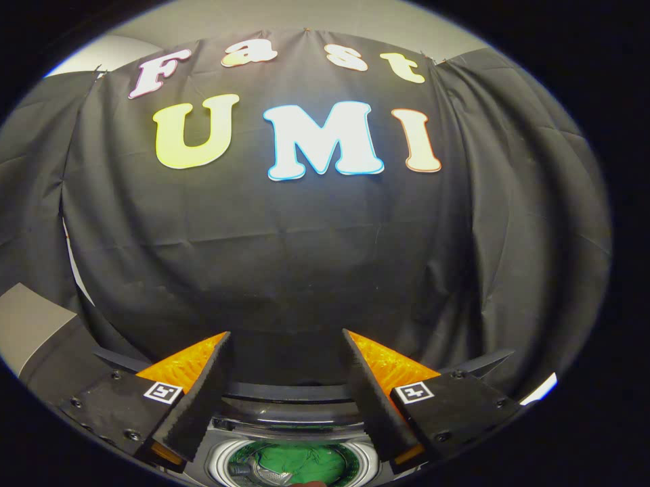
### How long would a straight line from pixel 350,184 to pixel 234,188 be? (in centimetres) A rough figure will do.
36cm

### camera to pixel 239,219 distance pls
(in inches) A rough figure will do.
Looks like 25in.

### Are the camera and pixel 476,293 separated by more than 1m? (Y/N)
N

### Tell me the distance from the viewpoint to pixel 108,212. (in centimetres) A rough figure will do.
It's 51cm away.

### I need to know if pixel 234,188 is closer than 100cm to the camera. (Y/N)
Y

